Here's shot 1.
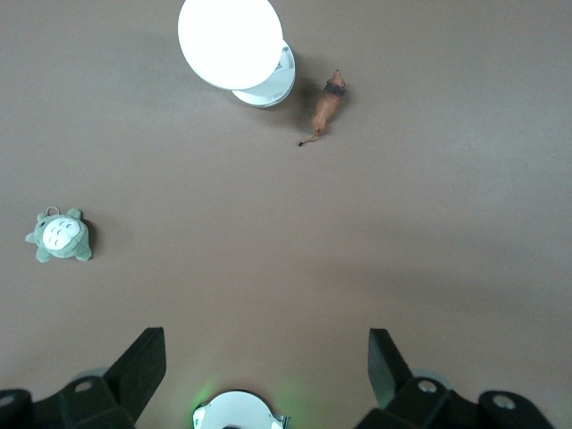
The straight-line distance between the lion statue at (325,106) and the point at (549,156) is 414 millimeters.
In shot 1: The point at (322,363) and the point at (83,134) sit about 638 millimeters from each other.
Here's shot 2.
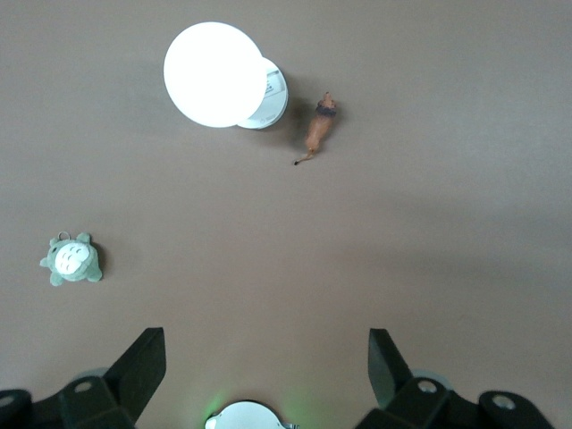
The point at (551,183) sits 608 millimeters from the camera.
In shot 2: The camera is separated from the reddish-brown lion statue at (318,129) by 563 millimeters.
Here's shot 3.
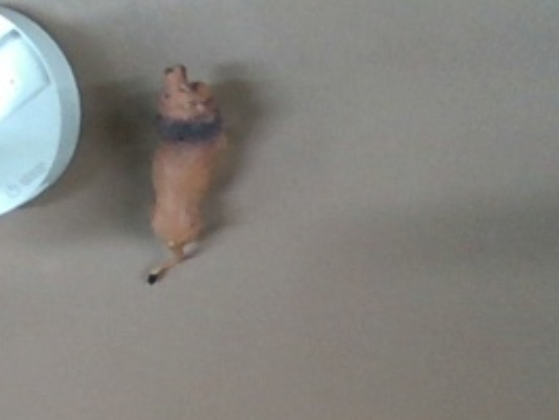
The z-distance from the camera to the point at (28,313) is 489 millimeters.
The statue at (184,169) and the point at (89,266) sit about 115 millimeters from each other.
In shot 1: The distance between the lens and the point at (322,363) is 705 millimeters.
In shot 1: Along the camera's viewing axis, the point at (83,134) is 632 millimeters out.
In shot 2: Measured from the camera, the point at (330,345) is 706 millimeters away.
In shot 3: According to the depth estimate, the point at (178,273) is 478 millimeters from the camera.
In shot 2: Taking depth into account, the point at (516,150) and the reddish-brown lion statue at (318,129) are 352 millimeters apart.
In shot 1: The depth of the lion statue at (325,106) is 553 millimeters.
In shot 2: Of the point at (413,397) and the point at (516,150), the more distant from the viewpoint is the point at (516,150).
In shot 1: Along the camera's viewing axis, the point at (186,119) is 621 millimeters out.
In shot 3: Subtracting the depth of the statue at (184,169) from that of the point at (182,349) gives 84 millimeters.
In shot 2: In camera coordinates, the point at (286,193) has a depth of 646 millimeters.
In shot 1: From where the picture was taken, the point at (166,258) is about 674 millimeters away.
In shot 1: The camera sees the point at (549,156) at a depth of 609 millimeters.
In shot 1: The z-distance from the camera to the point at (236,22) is 381 millimeters.
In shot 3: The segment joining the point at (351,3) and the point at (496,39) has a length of 75 millimeters.
